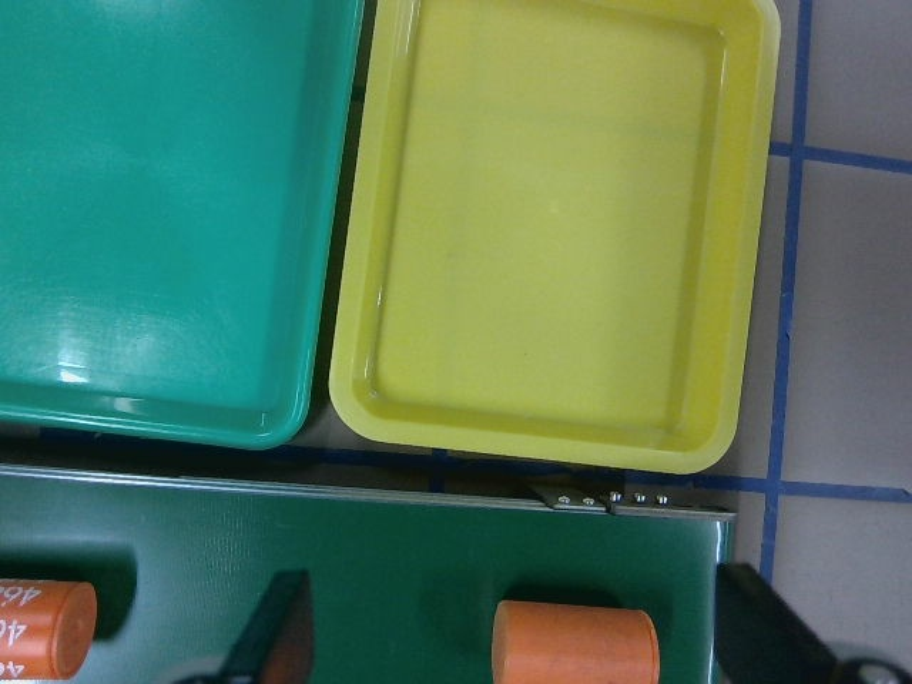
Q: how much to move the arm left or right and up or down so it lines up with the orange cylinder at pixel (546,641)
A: Right 0.034 m and down 0.124 m
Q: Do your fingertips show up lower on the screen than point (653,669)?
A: No
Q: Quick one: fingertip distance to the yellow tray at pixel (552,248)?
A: 0.315 m
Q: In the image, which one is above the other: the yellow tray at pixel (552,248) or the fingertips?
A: The yellow tray at pixel (552,248)
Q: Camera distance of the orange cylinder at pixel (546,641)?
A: 0.355 m
